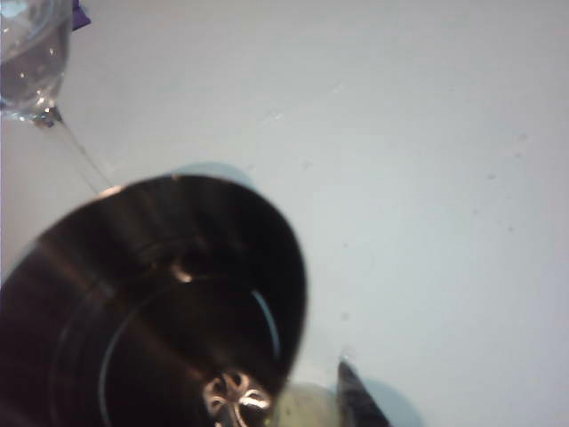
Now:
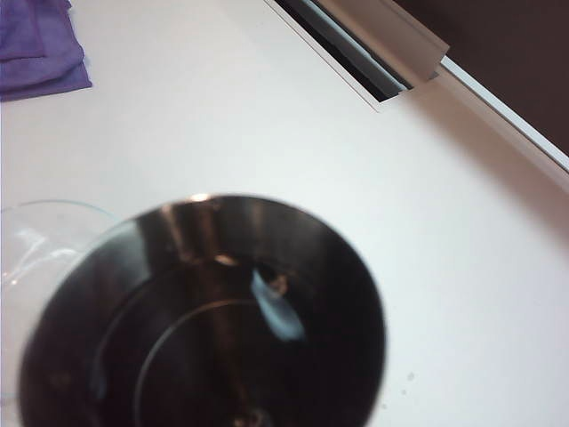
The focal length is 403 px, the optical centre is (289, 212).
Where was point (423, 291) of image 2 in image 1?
[511, 55]
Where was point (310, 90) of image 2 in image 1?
out of view
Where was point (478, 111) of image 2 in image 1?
out of view
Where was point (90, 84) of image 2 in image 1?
[88, 21]
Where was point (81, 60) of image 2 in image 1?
[77, 4]
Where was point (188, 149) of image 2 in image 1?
[186, 33]
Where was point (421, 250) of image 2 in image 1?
[494, 22]
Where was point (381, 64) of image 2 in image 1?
out of view
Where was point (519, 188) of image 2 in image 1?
out of view
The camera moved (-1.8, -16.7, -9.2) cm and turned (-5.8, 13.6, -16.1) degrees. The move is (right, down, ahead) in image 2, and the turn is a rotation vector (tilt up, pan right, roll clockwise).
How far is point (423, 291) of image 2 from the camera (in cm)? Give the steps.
In image 1: (511, 55)
Lens distortion: small
Corrected for the turn = (511, 55) rotated by (5.8, -13.6, 16.1) degrees = (442, 77)
Disparity in y = 77 - 291 = -214 px
Pixels from centre = 77 - 212 = -135 px
Depth = (focal length × move down - pixels from centre × move ahead) / disparity = (403 × (-16.7) - (-135) × (-9.2)) / (-214) = (-6730.1 - 1242) / (-214) = -7972.1 / (-214) = 37.3 cm
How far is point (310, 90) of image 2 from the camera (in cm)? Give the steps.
In image 1: out of view, so can't triangulate
Depth ≈ 50.4 cm
